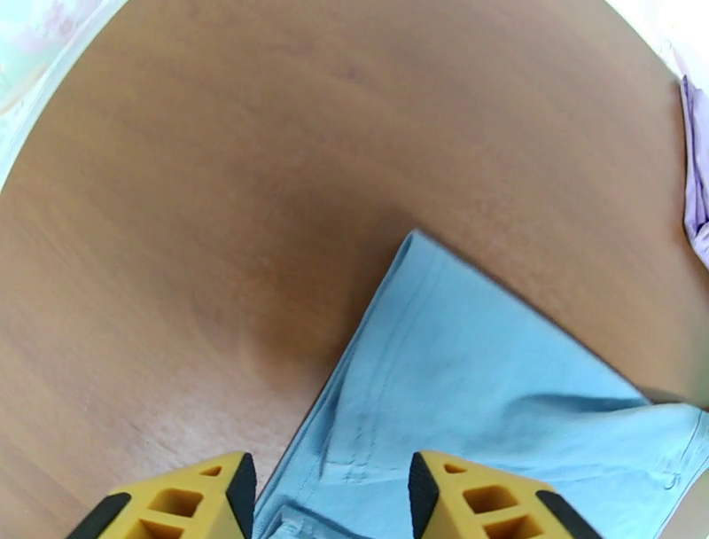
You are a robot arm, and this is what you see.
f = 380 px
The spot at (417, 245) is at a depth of 15.8 cm.
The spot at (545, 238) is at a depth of 16.7 cm.
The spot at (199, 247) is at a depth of 14.8 cm.
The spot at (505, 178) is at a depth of 16.5 cm.
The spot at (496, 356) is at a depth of 16.2 cm.
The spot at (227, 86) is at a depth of 15.0 cm.
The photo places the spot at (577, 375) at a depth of 16.8 cm.
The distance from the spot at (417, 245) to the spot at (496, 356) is 6.5 cm.
